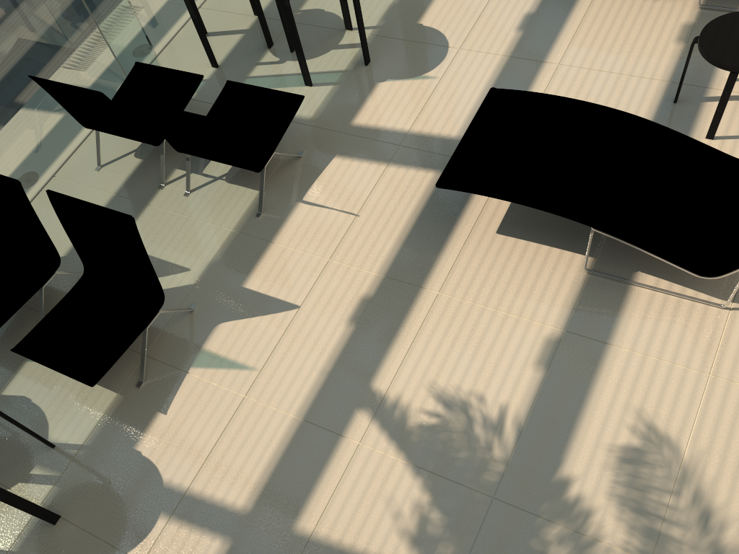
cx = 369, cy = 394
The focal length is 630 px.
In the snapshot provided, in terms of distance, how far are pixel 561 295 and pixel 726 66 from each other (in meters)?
1.71

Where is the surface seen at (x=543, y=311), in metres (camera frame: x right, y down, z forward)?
(1.07, -0.50, 3.85)

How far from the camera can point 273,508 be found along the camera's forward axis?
3.57 metres

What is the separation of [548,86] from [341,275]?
2.21 metres

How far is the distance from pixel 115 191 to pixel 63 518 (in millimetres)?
2676

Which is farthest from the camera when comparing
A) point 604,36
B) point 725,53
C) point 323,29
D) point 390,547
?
point 323,29

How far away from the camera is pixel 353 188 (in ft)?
15.1

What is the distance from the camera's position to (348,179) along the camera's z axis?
465 cm

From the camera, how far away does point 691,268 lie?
11.5 ft

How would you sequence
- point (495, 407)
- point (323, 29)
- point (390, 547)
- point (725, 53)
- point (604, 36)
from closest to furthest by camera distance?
point (390, 547), point (495, 407), point (725, 53), point (604, 36), point (323, 29)

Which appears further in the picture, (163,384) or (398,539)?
(163,384)

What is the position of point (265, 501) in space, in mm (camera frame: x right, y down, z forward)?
(-596, 616, 3596)

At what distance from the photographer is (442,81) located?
4961 millimetres

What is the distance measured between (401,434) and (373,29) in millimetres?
3810

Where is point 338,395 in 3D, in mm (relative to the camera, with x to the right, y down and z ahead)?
(-187, 10, 3829)

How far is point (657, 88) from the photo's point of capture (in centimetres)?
454

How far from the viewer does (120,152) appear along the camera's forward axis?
523cm

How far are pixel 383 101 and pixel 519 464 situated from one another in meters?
3.18

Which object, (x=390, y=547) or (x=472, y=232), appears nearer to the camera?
(x=390, y=547)

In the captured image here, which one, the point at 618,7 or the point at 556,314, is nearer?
the point at 556,314

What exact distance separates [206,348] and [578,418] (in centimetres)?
238

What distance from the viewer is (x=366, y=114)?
493cm

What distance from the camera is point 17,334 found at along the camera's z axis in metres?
4.50
